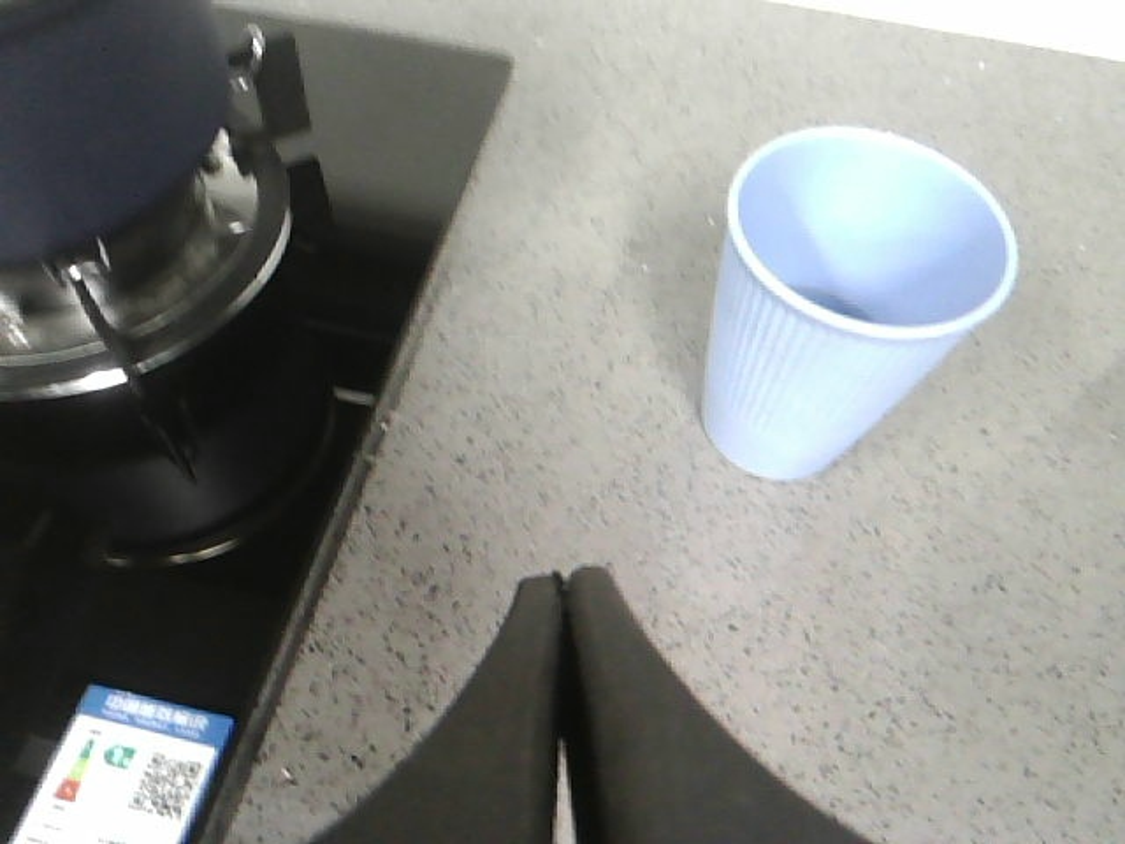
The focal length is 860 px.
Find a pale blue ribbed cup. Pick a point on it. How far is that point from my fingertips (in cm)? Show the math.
Where the fingertips would meet: pixel (574, 636), depth ≈ 11.7 cm
Pale blue ribbed cup: pixel (869, 250), depth ≈ 29.5 cm
Ahead = object depth - fingertip depth = 29.5 - 11.7 = 17.8 cm
Right of the fingertips ≈ 10.2 cm
Down from the fingertips ≈ -8.4 cm
Distance = sqrt(ahead^2 + right^2 + down^2) = sqrt(17.8^2 + 10.2^2 + (-8.4)^2) = 22.2 cm
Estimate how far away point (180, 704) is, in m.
0.260
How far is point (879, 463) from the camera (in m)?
0.332
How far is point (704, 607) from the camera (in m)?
0.295
